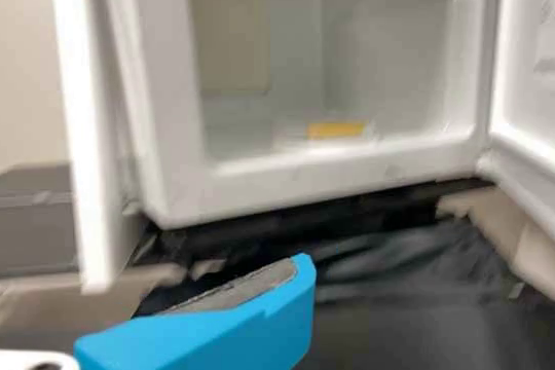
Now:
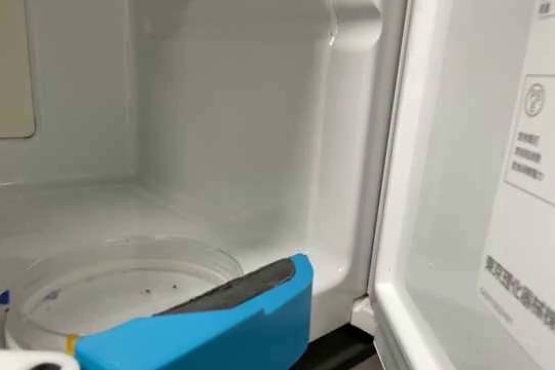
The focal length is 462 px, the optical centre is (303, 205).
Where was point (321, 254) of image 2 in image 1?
[453, 126]
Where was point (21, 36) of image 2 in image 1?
[265, 28]
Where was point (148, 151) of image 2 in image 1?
[334, 96]
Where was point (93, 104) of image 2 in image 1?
[301, 68]
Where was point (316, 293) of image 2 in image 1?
[452, 143]
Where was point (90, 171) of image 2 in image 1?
[299, 112]
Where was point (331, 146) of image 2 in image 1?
[458, 58]
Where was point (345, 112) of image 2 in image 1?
[466, 35]
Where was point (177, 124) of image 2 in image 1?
[355, 73]
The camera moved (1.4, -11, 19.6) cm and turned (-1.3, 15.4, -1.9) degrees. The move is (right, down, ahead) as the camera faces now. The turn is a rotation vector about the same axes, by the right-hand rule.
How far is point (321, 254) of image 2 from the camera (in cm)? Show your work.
Match in image 1: (453, 126)
Lens distortion: small
With the camera's turn undone = (453, 126) rotated by (1.3, -15.4, 1.9) degrees = (327, 122)
Shift in y = 122 - 254 = -132 px
Pixels from centre = 122 - 205 = -83 px
Depth = (focal length * move down - pixels from centre * move ahead) / shift = (462 * (-11) - (-83) * 19.6) / (-132) = (-5082 - (-1626.8)) / (-132) = -3455.2 / (-132) = 26.2 cm
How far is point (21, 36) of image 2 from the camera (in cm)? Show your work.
Match in image 1: (265, 28)
Lens distortion: small
With the camera's turn undone = (265, 28) rotated by (1.3, -15.4, 1.9) degrees = (140, 1)
Shift in x = 140 - 21 = 119 px
Pixels from centre = 140 - 303 = -163 px
Depth = (focal length * move right - pixels from centre * move ahead) / shift = (462 * 1.4 - (-163) * 19.6) / 119 = (646.8 - (-3194.8)) / 119 = 3841.6 / 119 = 32.3 cm
